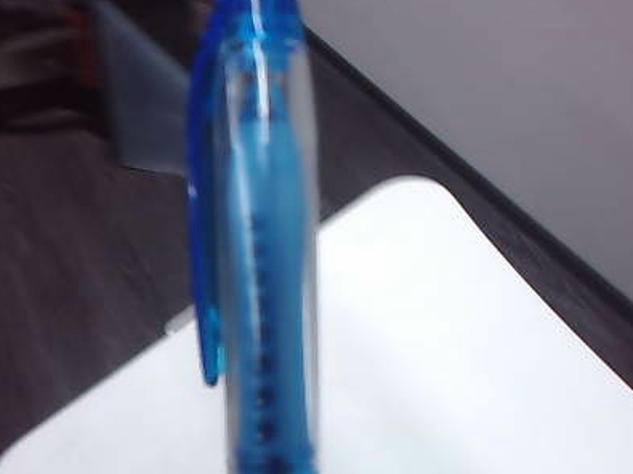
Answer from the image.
Operator: Give me the range from the camera to point column 124, row 189. Give it in millimeters.
Robot: 1655 millimetres.
Operator: What's the distance from my viewpoint to point column 540, row 93? Give it in millimeters.
Robot: 1080 millimetres.
Operator: Which is the closer of the two, point column 425, row 111 or point column 518, row 165?
Robot: Point column 518, row 165.
Operator: How far does the camera sit from point column 604, row 184? Give it in millimeters.
Robot: 1068 millimetres.
